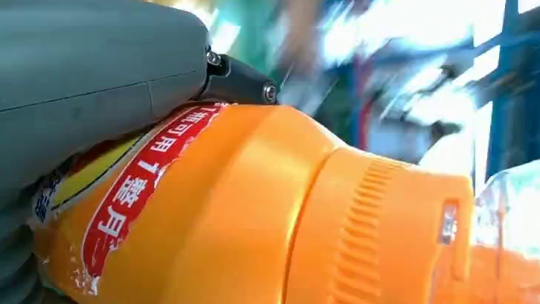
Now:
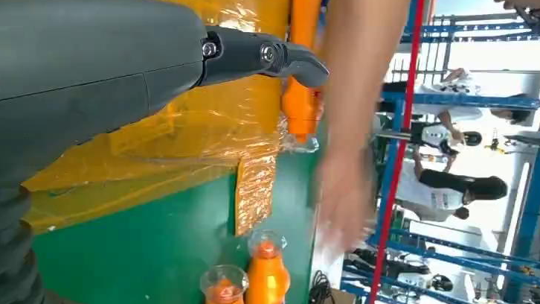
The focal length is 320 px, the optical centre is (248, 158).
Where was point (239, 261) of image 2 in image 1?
hidden
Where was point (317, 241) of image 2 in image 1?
hidden
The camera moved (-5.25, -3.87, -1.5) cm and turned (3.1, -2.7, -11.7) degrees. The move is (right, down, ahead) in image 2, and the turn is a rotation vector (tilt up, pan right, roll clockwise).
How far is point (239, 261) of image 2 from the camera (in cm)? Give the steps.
Same point in image 1: hidden, so can't triangulate
Depth by eye ≈ 51.3 cm
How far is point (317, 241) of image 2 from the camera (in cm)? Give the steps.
Same point in image 1: hidden, so can't triangulate
Depth by eye ≈ 95.0 cm
